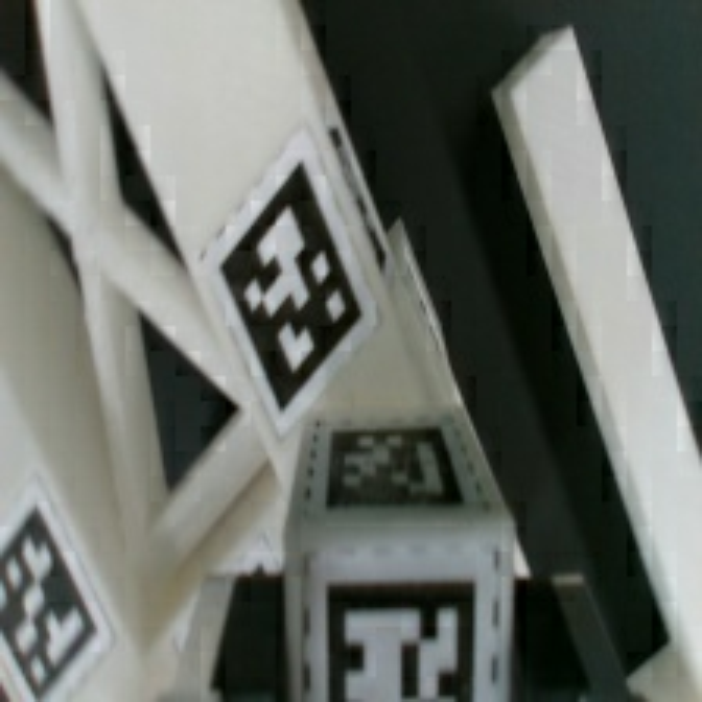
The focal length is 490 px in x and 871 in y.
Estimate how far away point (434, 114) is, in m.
0.184
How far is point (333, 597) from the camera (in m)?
0.066
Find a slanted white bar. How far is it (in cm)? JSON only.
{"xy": [546, 111], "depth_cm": 15.3}
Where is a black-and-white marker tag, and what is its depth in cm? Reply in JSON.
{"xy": [289, 289], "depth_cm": 9.5}
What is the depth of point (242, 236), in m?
0.094
